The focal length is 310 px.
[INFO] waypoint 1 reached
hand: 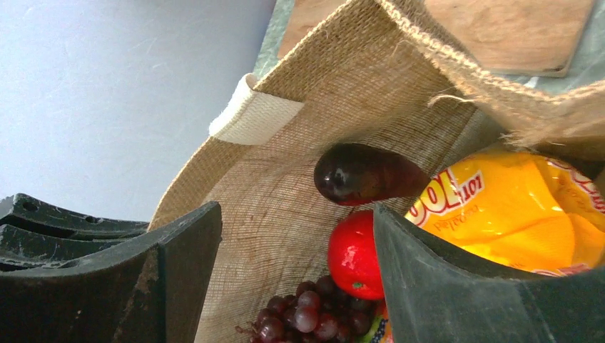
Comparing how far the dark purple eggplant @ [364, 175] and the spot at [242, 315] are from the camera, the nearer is the dark purple eggplant @ [364, 175].
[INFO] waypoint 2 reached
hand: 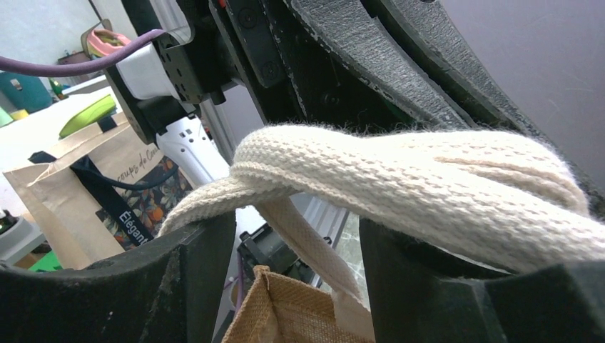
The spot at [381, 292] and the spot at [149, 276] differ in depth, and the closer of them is the spot at [149, 276].
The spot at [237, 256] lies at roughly 448 millimetres from the camera.
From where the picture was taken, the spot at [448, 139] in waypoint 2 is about 74 millimetres away.
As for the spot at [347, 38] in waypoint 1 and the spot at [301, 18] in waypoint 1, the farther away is the spot at [301, 18] in waypoint 1.
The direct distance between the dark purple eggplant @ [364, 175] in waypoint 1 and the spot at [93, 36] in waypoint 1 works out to 512 millimetres.
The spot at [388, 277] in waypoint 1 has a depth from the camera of 118 millimetres.
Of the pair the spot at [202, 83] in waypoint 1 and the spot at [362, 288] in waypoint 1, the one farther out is the spot at [202, 83] in waypoint 1.
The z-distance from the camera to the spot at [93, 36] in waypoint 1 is 486 millimetres.
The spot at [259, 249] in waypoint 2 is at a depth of 404 millimetres.
